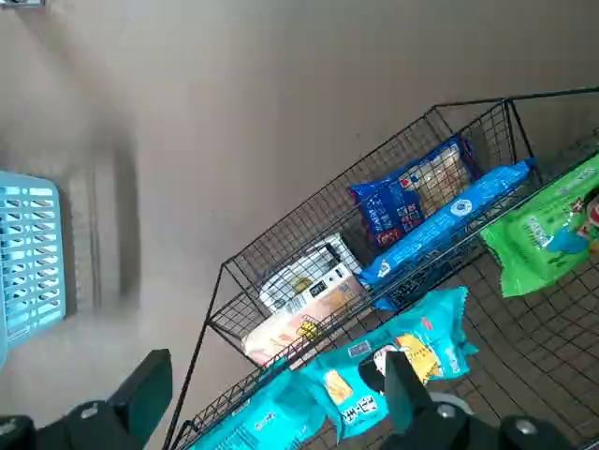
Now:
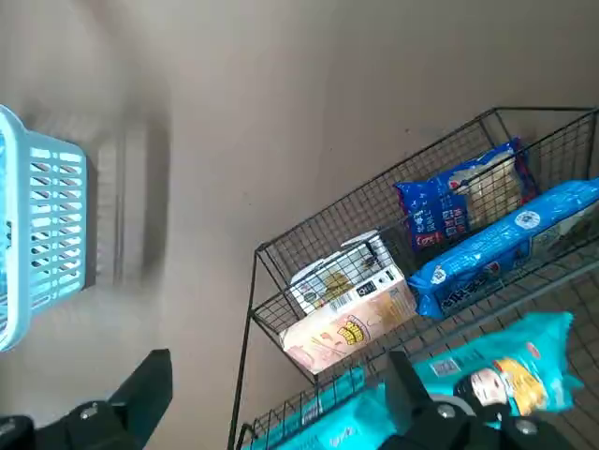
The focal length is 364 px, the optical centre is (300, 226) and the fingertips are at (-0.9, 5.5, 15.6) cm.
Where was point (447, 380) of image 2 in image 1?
[357, 359]
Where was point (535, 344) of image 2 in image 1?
[429, 318]
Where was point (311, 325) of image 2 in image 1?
[269, 328]
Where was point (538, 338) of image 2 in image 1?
[432, 312]
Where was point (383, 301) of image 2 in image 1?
[335, 298]
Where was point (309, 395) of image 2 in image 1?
[244, 387]
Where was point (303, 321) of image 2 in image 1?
[262, 325]
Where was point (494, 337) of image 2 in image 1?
[401, 316]
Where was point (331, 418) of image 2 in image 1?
[254, 404]
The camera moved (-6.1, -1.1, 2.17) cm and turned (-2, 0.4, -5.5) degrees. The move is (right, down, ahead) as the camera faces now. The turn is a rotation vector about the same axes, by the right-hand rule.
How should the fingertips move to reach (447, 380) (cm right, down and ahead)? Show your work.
Same point in image 1: (357, 359)
Lens distortion: small
Corrected for the turn = (357, 359) rotated by (2, -0.4, 5.5) degrees = (341, 349)
Disparity in x = 341 − 447 = -106 px
Pixels from centre = 341 − 300 = 41 px
Depth = (focal length × move right − pixels from centre × move ahead) / disparity = (364 × (-6.1) − 41 × 2.17) / (-106) = (-2220.4 − 88.97) / (-106) = -2309.37 / (-106) = 21.8 cm
Right of the camera = (x − centre x) × depth / focal length = (447 − 300) × 21.8 / 364 = 8.8 cm
Down from the camera = (y − centre y) × depth / focal length = (380 − 226) × 21.8 / 364 = 9.2 cm
Offset = (right, down, depth) − fingertips = (8.8, 9.2, 21.8) − (-0.9, 5.5, 15.6) = (9.7, 3.7, 6.2) cm
Between the fingers? no
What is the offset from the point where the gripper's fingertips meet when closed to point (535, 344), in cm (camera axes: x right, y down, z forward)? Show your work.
Same point in image 1: (429, 318)
Lens distortion: small
Corrected for the turn = (429, 318) rotated by (2, -0.4, 5.5) degrees = (416, 316)
Disparity in x = 416 − 535 = -119 px
Pixels from centre = 416 − 300 = 116 px
Depth = (focal length × move right − pixels from centre × move ahead) / disparity = (364 × (-6.1) − 116 × 2.17) / (-119) = (-2220.4 − 251.72) / (-119) = -2472.12 / (-119) = 20.8 cm
Right of the camera ≈ 13.6 cm
Down from the camera ≈ 6.8 cm
Offset = (right, down, depth) − fingertips = (13.6, 6.8, 20.8) − (-0.9, 5.5, 15.6) = (14.5, 1.3, 5.2) cm
Between the fingers? no
